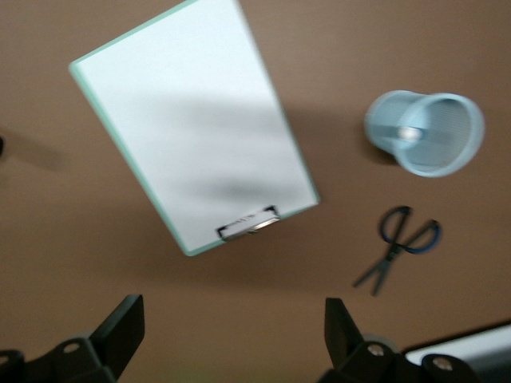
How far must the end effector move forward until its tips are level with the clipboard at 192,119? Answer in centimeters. 26.7 centimeters
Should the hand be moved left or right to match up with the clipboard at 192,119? left
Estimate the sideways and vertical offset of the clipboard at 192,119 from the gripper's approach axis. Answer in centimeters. left by 7.4 centimeters, up by 12.8 centimeters
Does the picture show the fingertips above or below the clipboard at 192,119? below
